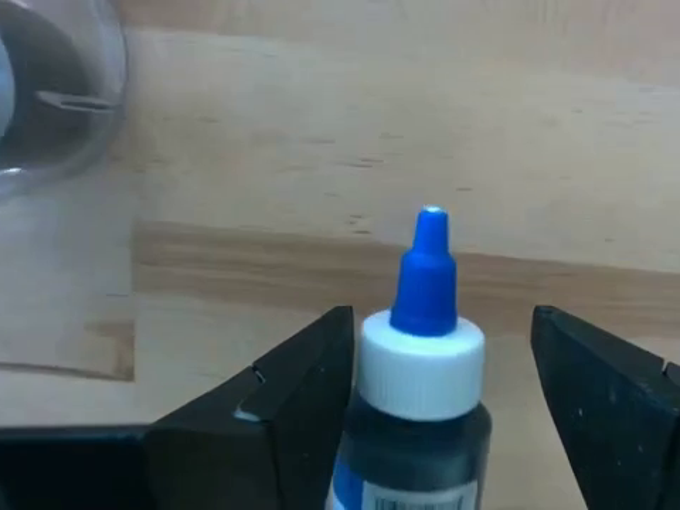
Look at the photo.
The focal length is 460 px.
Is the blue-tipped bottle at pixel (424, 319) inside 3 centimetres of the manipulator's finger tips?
yes
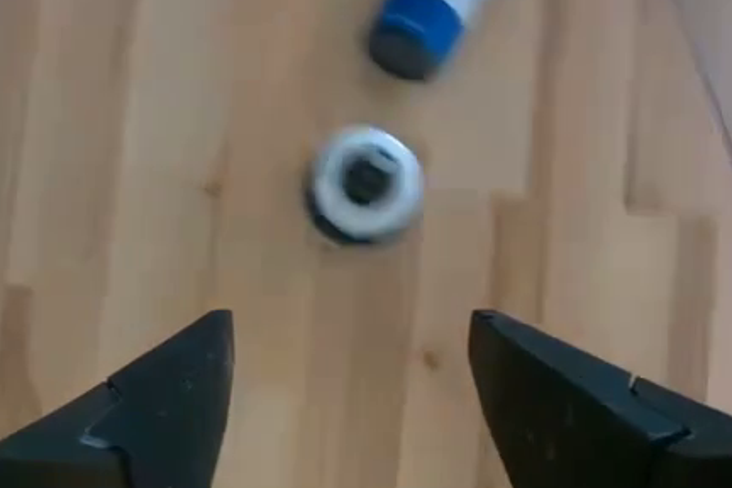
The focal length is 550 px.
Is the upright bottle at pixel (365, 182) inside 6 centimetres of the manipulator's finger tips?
no
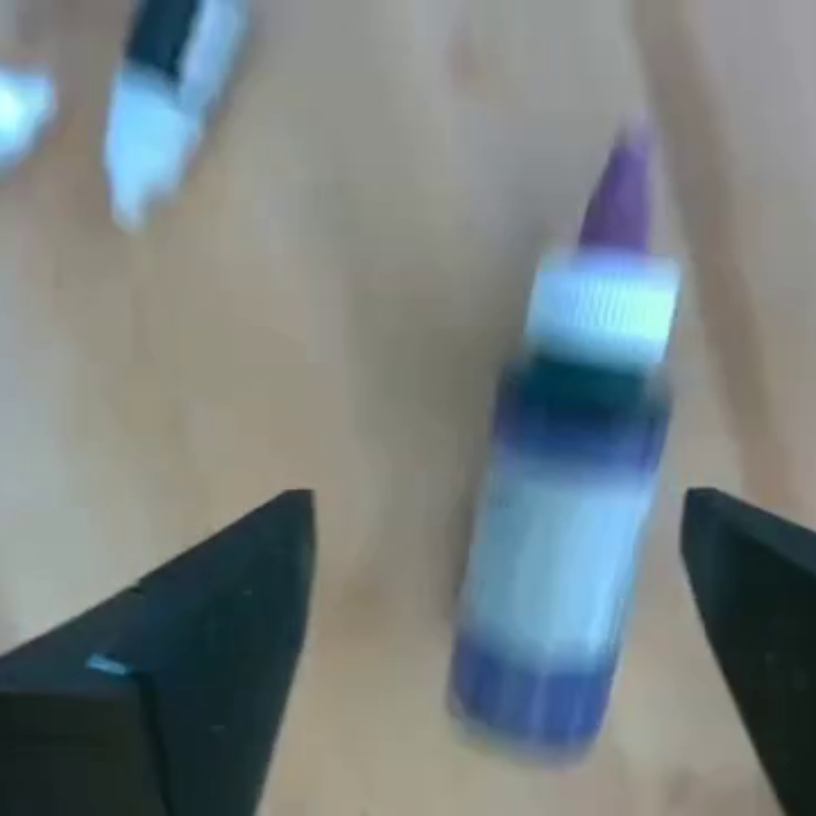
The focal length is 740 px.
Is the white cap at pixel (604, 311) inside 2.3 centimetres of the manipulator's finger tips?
no
